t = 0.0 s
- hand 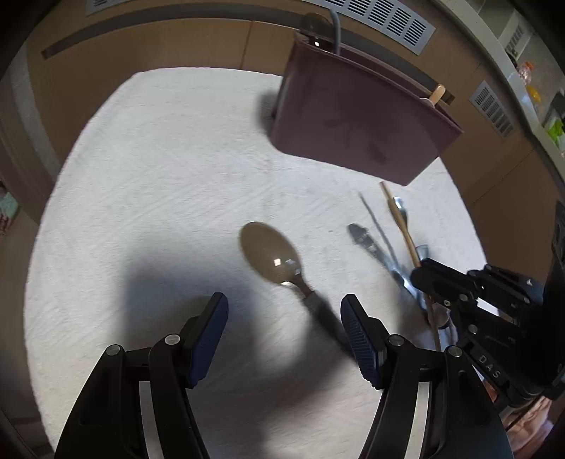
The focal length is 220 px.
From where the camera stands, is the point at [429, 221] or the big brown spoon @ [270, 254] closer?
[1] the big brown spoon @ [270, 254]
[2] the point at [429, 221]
1
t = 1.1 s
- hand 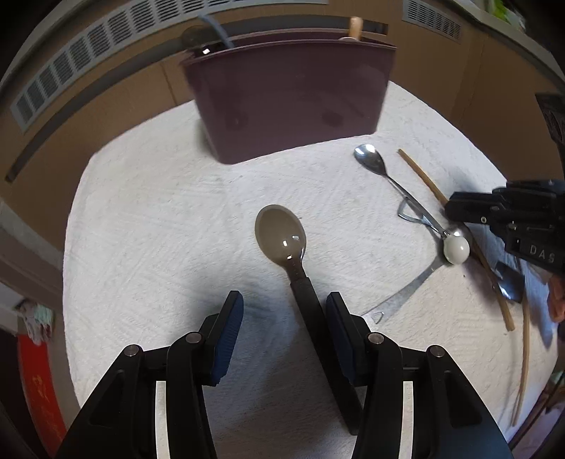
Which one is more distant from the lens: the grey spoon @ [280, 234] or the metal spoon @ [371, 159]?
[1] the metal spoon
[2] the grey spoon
1
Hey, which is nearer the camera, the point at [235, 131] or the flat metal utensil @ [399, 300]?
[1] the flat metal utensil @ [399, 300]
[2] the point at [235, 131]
1
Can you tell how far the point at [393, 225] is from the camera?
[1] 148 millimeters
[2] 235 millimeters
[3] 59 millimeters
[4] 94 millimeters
1
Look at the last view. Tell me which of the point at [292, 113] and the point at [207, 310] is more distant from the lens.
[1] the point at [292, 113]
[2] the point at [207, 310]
1
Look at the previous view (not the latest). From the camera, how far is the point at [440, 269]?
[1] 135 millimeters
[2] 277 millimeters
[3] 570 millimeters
1
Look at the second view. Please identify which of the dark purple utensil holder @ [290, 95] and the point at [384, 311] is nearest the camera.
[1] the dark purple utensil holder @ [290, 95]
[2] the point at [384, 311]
2
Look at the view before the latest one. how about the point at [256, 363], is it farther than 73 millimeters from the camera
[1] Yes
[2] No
1
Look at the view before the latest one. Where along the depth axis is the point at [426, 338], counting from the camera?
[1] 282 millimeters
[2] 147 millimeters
2
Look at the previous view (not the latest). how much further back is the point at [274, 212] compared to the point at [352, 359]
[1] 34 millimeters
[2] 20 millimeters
1
